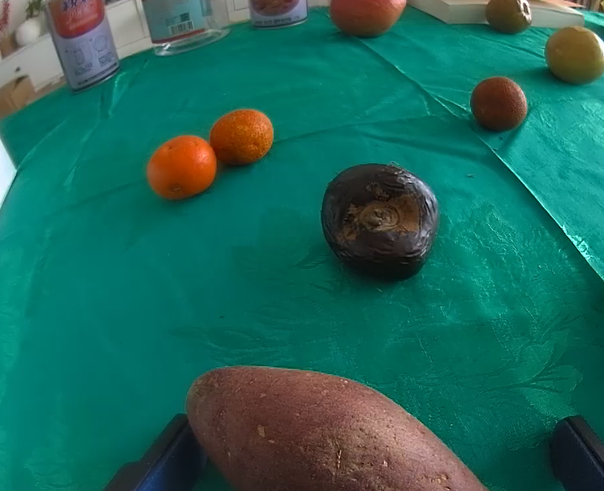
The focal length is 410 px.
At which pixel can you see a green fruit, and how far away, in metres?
[576, 53], 0.233 metres

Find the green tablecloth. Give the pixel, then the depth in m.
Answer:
[265,288], 0.149 m

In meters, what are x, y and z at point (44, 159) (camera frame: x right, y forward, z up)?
(-0.207, 0.273, 0.074)

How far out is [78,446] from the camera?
0.114 meters

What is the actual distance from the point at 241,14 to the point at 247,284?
1.304ft

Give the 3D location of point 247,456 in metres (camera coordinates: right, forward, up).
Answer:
(-0.013, 0.076, -0.043)

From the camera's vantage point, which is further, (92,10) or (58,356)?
(92,10)

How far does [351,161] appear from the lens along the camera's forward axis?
197mm

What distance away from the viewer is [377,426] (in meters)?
0.076

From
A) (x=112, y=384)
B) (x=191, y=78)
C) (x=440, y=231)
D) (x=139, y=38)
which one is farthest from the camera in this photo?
(x=139, y=38)

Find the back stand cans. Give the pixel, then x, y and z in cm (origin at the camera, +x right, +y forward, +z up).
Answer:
[80, 30], at (-23.5, 33.2, 22.4)

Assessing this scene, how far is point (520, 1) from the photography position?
32.4cm

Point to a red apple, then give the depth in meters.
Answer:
(368,2), 0.303 meters

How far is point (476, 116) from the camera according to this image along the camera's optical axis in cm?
20.6

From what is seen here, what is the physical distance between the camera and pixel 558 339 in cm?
11.5

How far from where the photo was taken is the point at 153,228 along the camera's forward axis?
0.605 ft

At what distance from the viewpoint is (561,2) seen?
1.268 feet

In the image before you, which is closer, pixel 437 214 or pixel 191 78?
pixel 437 214

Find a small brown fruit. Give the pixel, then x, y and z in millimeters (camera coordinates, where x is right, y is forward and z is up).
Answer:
(498, 103), at (101, 192, 80)

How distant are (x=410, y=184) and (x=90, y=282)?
0.462 ft

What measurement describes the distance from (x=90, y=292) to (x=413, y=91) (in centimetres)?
22.0

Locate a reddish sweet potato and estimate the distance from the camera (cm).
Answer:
(345, 464), 7.0 cm

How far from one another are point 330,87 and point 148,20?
258mm
